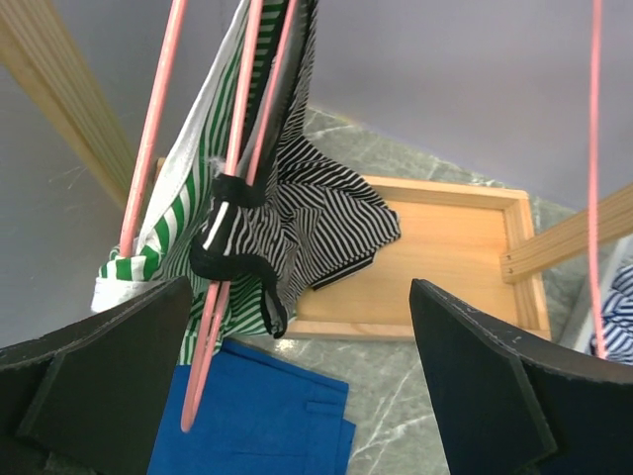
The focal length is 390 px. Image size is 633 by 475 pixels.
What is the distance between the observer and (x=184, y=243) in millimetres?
169

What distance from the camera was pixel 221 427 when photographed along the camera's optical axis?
468 millimetres

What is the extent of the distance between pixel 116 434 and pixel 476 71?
57.7 centimetres

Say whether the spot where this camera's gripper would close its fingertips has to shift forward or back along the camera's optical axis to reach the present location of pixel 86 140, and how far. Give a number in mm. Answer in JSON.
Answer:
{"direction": "forward", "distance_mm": 124}

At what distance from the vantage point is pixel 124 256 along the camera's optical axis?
0.455ft

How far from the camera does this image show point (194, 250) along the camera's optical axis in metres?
0.159

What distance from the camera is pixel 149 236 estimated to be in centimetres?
14.8

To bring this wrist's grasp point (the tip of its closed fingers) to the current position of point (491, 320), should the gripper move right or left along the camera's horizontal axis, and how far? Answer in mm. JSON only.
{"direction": "right", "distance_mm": 51}

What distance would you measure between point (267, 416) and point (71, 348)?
44.6cm

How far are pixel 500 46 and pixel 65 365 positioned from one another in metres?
0.563

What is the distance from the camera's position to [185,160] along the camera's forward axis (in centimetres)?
18.1

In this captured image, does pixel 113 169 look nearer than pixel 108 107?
No

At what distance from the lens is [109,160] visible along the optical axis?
0.312 meters

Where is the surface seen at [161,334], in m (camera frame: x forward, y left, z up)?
(0.121, 0.048, -0.030)

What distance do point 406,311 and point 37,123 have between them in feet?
1.609

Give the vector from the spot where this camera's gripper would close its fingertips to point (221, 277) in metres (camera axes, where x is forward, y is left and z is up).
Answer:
(0.013, 0.034, 0.002)

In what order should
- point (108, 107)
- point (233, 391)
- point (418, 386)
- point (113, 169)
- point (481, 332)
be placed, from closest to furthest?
1. point (481, 332)
2. point (108, 107)
3. point (113, 169)
4. point (233, 391)
5. point (418, 386)

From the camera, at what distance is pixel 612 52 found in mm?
445

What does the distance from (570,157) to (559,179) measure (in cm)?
5.3

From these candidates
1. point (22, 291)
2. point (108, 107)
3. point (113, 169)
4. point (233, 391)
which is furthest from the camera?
point (233, 391)

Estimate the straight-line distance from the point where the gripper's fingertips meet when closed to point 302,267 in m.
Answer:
0.348

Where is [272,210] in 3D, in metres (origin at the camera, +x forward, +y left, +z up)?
(0.247, 0.027, 0.019)

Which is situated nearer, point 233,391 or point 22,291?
point 22,291

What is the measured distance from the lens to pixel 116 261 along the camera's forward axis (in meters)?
0.137

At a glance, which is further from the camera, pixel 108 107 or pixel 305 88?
pixel 305 88

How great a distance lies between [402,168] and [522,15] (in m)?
0.276

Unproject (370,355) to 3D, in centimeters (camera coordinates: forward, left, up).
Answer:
(55.1, -7.9, -16.5)
